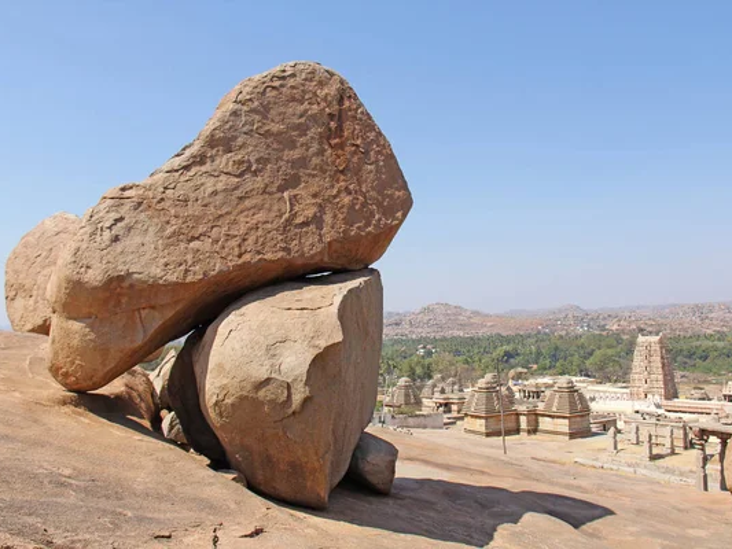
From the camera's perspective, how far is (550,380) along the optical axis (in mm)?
51788

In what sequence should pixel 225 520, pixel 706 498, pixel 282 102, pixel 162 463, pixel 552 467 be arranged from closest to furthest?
pixel 225 520 → pixel 162 463 → pixel 282 102 → pixel 706 498 → pixel 552 467

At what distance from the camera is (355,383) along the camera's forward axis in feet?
21.0

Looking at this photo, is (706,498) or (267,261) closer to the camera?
(267,261)

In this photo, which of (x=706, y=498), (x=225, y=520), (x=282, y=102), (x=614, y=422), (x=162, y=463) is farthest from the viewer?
(x=614, y=422)

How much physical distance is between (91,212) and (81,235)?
269 millimetres

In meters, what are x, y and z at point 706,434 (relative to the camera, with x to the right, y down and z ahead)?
(8.00, 3.76, 15.53)

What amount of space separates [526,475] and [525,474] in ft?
0.63

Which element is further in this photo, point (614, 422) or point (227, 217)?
point (614, 422)

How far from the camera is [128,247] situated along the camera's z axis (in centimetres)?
619

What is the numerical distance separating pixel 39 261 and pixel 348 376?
4.96 meters

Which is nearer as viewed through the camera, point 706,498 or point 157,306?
point 157,306

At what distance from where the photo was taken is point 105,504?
14.6 feet

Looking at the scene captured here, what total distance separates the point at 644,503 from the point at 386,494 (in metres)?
4.36

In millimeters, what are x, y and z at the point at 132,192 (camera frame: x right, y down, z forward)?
(-2215, -776, 6368)

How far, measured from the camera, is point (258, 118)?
6668 mm

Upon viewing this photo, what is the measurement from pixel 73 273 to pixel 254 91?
2.47 meters

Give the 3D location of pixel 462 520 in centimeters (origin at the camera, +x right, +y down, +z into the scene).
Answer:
(98, 251, 677)

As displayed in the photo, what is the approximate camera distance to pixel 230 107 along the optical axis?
6626mm

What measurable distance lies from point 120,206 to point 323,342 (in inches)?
94.3

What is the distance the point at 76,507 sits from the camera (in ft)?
13.8

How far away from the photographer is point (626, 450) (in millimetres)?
23218

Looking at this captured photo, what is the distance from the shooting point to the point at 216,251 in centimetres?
631
